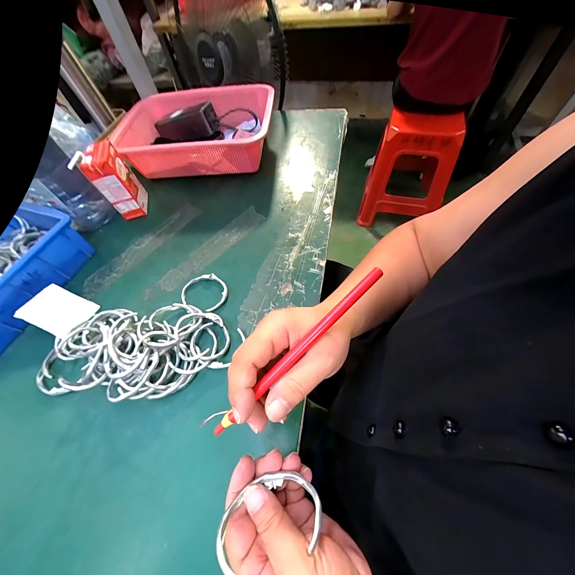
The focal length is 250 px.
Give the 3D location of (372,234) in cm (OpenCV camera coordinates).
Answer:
(45.8, -28.6, 134.8)

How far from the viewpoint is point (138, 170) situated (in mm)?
483

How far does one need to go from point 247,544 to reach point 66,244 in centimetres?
44.1

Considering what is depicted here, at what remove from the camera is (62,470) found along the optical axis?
259 millimetres

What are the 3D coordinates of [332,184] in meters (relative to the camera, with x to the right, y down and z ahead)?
(0.083, -0.188, 0.456)

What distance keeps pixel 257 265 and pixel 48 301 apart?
0.29 m

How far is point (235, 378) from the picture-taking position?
0.532 feet

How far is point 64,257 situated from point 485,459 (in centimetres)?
52.7

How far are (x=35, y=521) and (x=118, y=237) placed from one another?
376mm

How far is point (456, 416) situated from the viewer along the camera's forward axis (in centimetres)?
15.6

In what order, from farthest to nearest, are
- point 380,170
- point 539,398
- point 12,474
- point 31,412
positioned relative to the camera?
point 380,170 → point 31,412 → point 12,474 → point 539,398

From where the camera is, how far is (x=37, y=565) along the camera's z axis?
0.22 meters

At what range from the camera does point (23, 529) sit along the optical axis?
23.7 centimetres

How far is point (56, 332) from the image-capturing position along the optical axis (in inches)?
13.01

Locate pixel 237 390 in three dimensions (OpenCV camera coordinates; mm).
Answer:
(-32, 66, 160)

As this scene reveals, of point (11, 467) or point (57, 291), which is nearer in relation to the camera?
point (11, 467)

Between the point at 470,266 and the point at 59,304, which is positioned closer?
the point at 470,266

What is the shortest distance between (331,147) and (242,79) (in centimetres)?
28.7

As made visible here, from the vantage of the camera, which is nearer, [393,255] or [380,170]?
[393,255]

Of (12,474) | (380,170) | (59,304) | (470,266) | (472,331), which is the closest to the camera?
(472,331)

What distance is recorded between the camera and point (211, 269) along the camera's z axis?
0.38 metres

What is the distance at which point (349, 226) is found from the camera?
1.34 meters

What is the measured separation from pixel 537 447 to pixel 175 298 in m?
0.38
